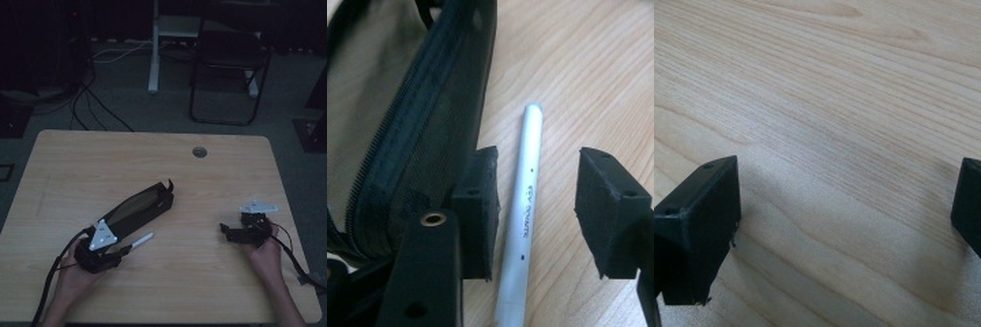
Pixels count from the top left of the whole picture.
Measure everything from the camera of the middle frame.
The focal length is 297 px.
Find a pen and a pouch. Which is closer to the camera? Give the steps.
Pen: pixel (523, 204), depth ≈ 15.5 cm
Pouch: pixel (386, 128), depth ≈ 10.4 cm
Comparison: 10.4 < 15.5
Closer: pouch
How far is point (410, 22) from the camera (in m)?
0.231
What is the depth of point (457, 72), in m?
0.124
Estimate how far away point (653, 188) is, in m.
0.168
